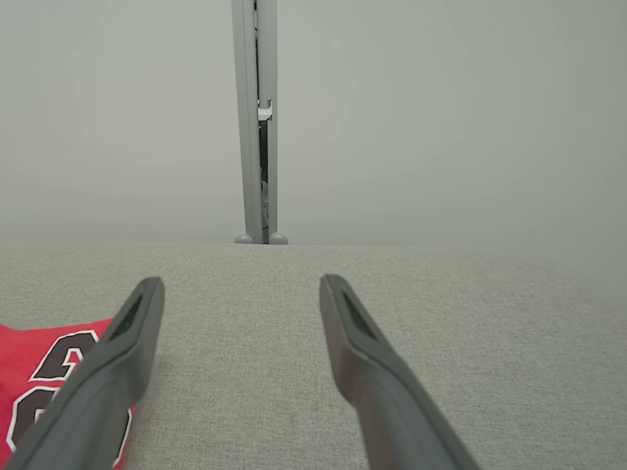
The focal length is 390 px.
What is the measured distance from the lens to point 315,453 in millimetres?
240

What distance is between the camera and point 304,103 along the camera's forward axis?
70.3 cm

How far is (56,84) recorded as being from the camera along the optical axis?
653mm

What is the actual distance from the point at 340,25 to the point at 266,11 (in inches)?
4.80

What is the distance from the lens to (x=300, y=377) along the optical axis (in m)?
0.292

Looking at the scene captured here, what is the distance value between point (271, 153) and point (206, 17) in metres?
0.250

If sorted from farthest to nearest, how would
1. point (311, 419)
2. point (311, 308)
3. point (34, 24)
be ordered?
1. point (34, 24)
2. point (311, 308)
3. point (311, 419)

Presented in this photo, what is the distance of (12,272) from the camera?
1.321 ft

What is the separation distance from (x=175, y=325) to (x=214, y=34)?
20.45 inches

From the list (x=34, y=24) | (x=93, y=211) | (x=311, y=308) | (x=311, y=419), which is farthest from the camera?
(x=93, y=211)

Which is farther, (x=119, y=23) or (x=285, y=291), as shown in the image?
(x=119, y=23)

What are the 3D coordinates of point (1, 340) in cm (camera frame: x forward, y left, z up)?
(24.8, 23.1, -7.9)

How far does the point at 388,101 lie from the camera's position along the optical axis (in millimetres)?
706

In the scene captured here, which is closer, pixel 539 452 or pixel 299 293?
pixel 539 452

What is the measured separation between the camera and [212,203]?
77.3 cm

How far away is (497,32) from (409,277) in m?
0.456

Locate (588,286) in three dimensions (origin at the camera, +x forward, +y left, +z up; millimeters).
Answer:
(463, -287, -56)

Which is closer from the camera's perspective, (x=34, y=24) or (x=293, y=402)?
(x=293, y=402)

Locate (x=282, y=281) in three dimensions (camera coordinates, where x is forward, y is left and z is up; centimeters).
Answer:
(41.4, 3.4, -5.0)

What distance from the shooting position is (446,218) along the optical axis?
0.808 metres

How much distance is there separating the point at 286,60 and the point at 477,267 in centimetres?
44.6

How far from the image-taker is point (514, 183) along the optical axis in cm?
77.9

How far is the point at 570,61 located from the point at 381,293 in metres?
0.544
